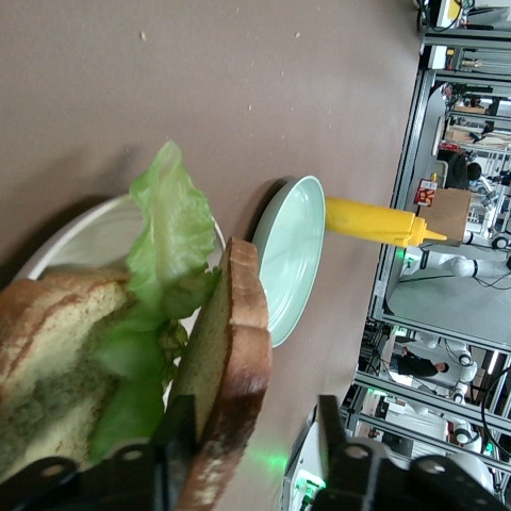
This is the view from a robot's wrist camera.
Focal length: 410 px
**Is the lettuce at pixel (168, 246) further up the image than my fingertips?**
yes

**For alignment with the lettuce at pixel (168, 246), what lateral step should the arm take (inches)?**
left 1.9

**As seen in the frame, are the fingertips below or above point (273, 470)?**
above

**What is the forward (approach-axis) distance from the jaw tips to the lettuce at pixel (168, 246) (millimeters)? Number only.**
52

